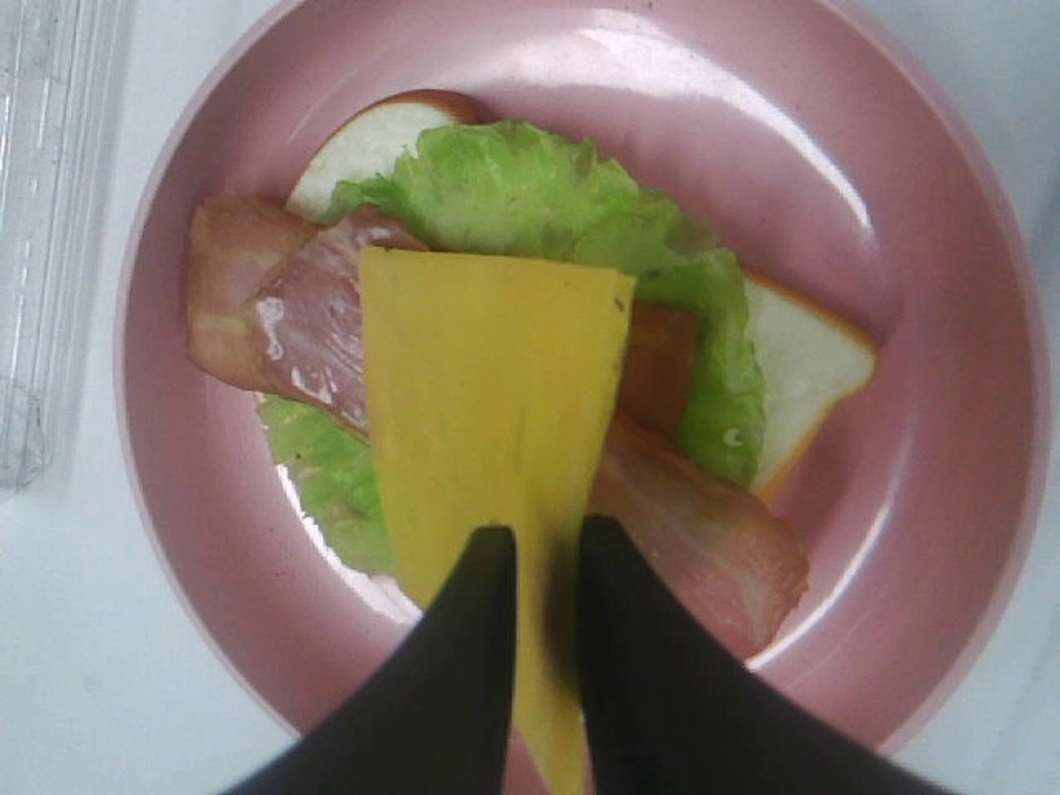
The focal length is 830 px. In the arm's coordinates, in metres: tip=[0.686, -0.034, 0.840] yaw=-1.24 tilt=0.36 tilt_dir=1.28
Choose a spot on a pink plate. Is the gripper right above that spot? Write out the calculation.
Pink plate: pixel (789, 128)
Going straight down, the gripper lands at: (596, 486)
Offset right in the picture ~ 0.033 m
Offset up in the picture ~ 0.072 m
Picture right, in the arm's axes = (cos(yaw), sin(yaw)) = (cos(-1.24), sin(-1.24)) = (0.325, -0.946)
Picture up, in the arm's axes = (-sin(yaw), cos(yaw)) = (0.946, 0.325)
Move = offset right * picture right + offset up * picture up = 0.033 * (0.325, -0.946) + 0.072 * (0.946, 0.325) = (0.079, -0.008) m
Target = tip + move = (0.686, -0.034) + (0.079, -0.008) = (0.765, -0.042) m
Length of the move = sqrt(0.079**2 + (-0.008)**2) = 0.079 m
Lined up (within 0.02 m)? 0.079 >= 0.02, so no
